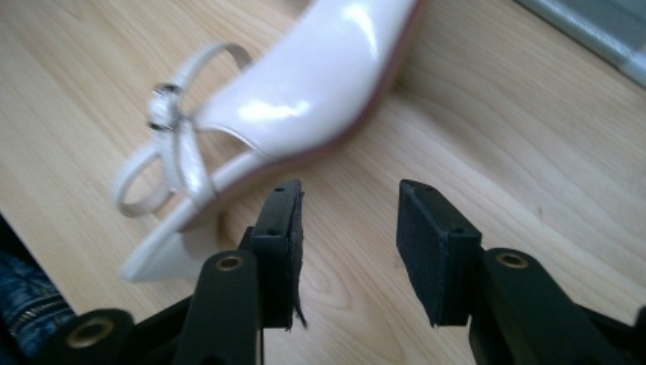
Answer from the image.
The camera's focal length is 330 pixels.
quick q: point column 271, row 242 farther from cam than the thin buckled strap near column 189, row 157? Return a boolean.
Answer: False
Distance of the thin buckled strap near column 189, row 157 relative to point column 271, row 242, in inches? Roughly is fine.
Answer: Roughly 3in
How far away from the viewer does point column 17, row 171 sit, in inches? Roughly is fine.
Answer: Roughly 8in
Of the two, point column 319, row 312 and point column 58, row 236, which is closest to the camera?
Answer: Point column 319, row 312
Compared with point column 313, row 342, is point column 534, row 314 closer to the camera? Return a boolean.
Answer: True
What's the camera's distance to point column 590, row 15, in inches? Roughly is fine.
Answer: Roughly 7in
